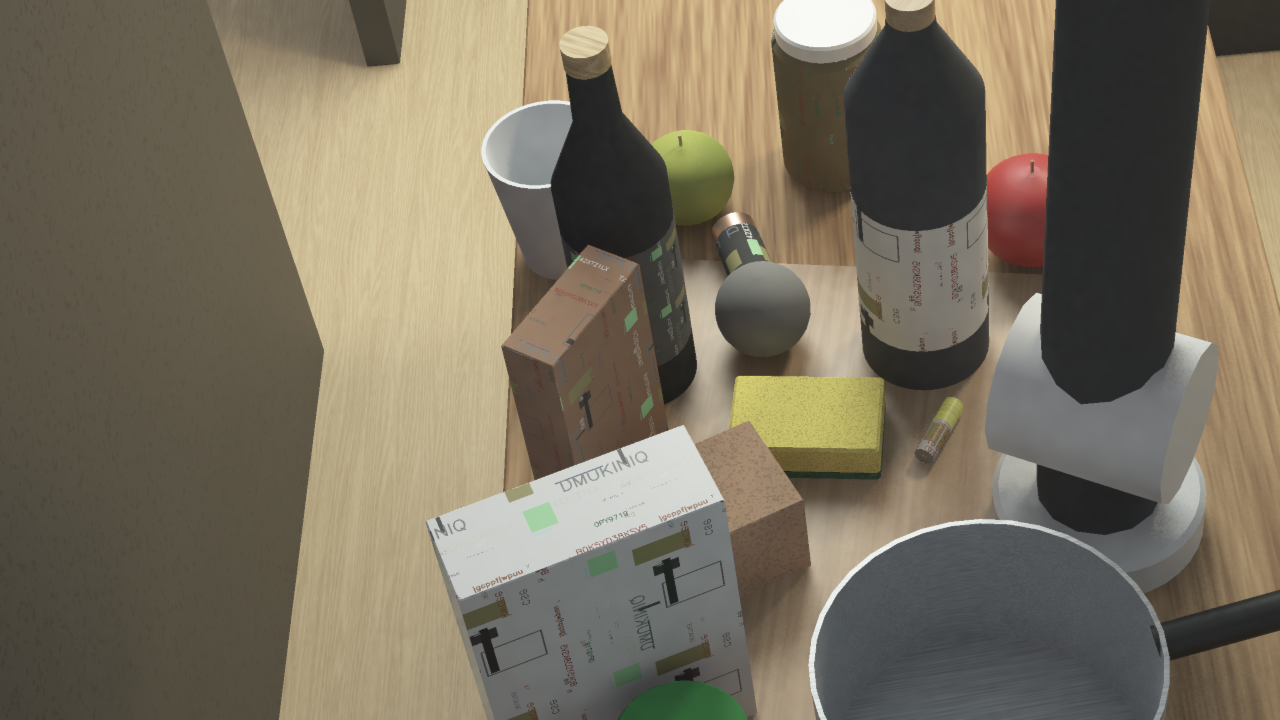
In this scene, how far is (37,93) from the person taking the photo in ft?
5.53

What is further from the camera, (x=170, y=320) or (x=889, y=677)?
(x=170, y=320)

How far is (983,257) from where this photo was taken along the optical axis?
1516 millimetres

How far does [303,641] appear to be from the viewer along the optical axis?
227.7cm

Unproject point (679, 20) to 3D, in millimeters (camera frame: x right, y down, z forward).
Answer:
(32, -276, 1871)

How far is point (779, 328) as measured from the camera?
5.159ft

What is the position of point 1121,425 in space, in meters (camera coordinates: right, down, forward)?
(0.281, 0.038, 1.344)

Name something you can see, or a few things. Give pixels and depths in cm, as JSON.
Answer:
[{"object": "ball", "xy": [762, 309], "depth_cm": 156.8}, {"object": "box", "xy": [586, 366], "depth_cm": 142.6}]

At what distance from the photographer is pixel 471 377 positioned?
2484mm

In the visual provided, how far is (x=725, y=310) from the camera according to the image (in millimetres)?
1581

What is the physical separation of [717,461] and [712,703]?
20.1cm

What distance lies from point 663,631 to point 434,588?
1001mm

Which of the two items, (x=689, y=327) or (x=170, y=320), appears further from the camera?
(x=170, y=320)

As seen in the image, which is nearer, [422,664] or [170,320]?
[170,320]

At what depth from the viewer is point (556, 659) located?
1308 millimetres

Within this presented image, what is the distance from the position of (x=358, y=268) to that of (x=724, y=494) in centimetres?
124.0

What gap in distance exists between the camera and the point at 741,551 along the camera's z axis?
1.45m

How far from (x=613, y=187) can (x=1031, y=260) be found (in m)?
0.33
